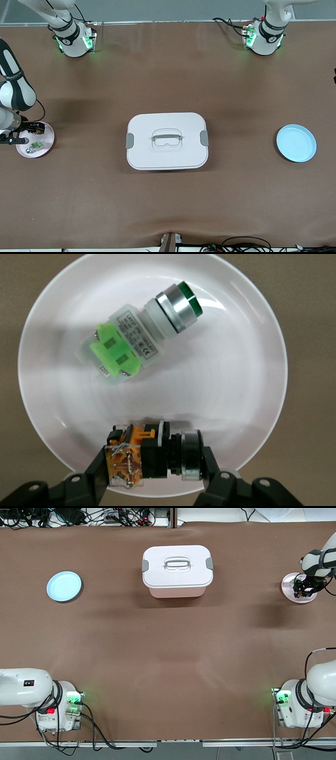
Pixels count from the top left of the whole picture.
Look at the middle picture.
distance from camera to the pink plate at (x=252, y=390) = 15.6 centimetres
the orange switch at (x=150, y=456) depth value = 13.4 centimetres
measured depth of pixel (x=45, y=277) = 13.6 centimetres
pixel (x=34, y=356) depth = 13.9 centimetres
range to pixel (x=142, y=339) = 11.9 centimetres
